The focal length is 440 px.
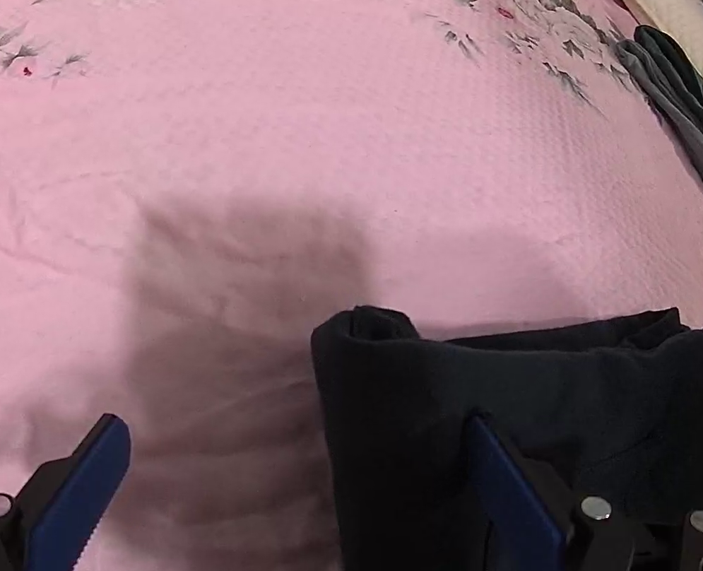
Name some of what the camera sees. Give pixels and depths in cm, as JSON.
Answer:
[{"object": "dark navy pants", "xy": [406, 437], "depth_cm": 11.4}]

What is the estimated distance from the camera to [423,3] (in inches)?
11.41

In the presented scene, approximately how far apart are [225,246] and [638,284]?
0.795ft

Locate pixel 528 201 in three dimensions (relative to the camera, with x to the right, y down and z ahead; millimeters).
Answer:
(102, -48, 231)

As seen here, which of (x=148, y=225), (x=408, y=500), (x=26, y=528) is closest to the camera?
(x=26, y=528)

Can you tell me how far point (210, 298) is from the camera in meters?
0.162

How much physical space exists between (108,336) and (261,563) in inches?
3.97

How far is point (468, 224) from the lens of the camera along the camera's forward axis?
210mm

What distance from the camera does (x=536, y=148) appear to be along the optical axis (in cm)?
25.4

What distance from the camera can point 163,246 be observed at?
164 millimetres

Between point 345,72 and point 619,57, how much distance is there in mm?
371

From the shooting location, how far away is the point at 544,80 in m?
0.295

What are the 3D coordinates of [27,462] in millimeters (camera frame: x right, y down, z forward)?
(-115, 65, 116)

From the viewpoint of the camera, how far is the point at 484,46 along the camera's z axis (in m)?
0.288

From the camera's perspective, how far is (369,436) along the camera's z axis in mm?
116

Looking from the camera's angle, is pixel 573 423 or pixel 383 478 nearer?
pixel 383 478

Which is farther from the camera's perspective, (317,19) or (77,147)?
(317,19)

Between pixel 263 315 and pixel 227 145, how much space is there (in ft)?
0.280
